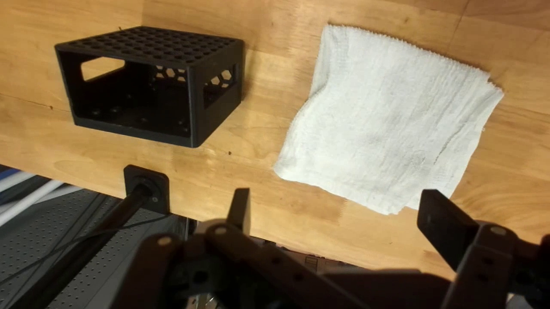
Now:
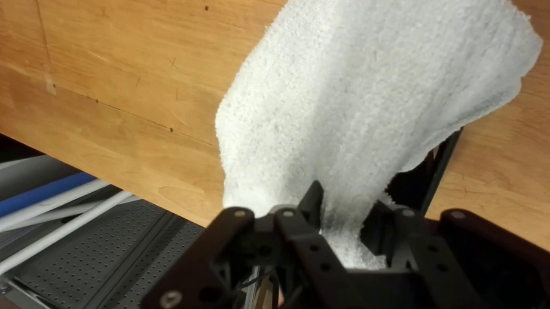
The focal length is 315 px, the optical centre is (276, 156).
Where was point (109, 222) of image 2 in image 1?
[37, 217]
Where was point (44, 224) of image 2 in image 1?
out of view
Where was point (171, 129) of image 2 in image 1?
[50, 107]
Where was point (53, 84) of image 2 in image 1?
out of view
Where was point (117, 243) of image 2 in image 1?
[46, 235]
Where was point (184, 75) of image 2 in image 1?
[50, 56]
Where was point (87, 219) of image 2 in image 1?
[10, 215]
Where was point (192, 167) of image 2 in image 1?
[77, 139]
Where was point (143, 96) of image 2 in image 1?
[19, 79]
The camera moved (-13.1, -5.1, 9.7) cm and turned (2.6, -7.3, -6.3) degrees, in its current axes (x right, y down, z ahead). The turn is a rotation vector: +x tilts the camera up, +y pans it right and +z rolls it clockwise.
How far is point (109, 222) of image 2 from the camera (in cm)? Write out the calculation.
Same point in image 1: (37, 217)
Lens distortion: small
With the camera's turn undone = (37, 217) rotated by (-2.6, 7.3, 6.3) degrees = (88, 204)
Parallax in x = 88 - 109 = -21 px
Pixels from centre = 88 - 276 = -188 px
Depth = (focal length * move right - pixels from centre * move ahead) / parallax = (315 * (-13.1) - (-188) * 9.7) / (-21) = (-4126.5 - (-1823.6)) / (-21) = -2302.9 / (-21) = 109.7 cm
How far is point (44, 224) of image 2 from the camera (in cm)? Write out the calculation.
Same point in image 1: out of view, so can't triangulate
Depth by eye: about 107.4 cm
